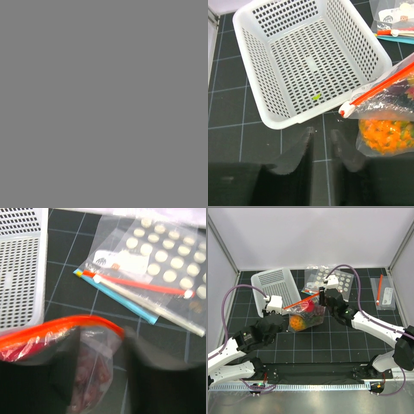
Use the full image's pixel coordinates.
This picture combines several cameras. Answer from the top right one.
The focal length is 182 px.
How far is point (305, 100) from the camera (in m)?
0.44
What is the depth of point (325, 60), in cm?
47.6
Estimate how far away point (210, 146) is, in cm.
45.2
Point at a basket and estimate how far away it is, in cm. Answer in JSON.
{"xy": [354, 41], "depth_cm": 42.1}
